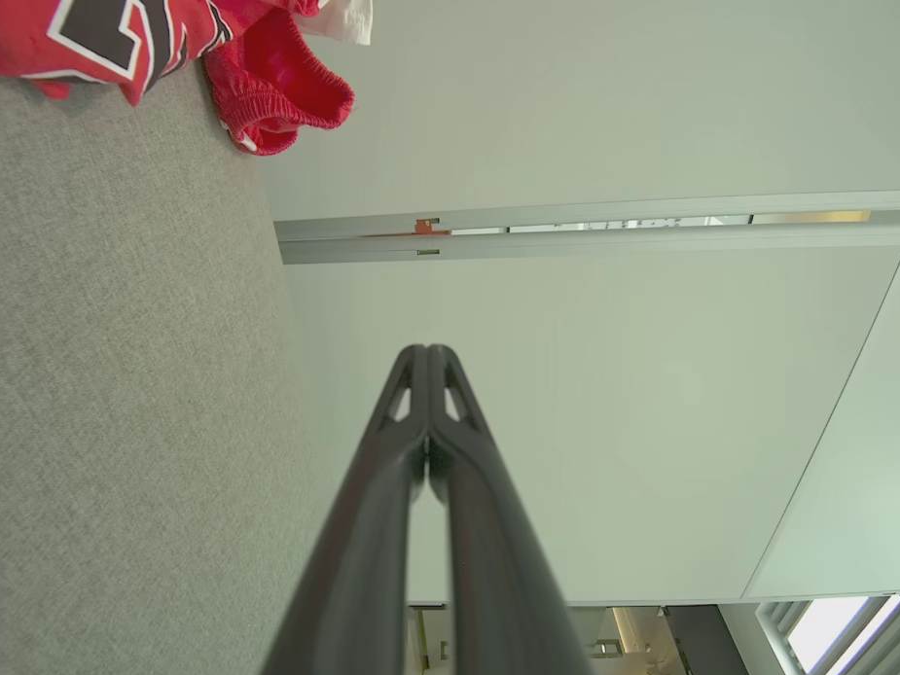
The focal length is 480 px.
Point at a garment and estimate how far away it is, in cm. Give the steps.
Location: (279, 93)
Edges: (225, 125), (316, 58)
Apparent size = sqrt((316 - 225)^2 + (125 - 58)^2) = 113 px
True size ≈ 7.0 cm
Distance = focal length * true size / apparent size = 480 * 7.0 / 113 = 29.7 cm
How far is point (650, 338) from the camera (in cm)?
79.5
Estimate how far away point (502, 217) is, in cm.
70.7
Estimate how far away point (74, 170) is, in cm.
18.4
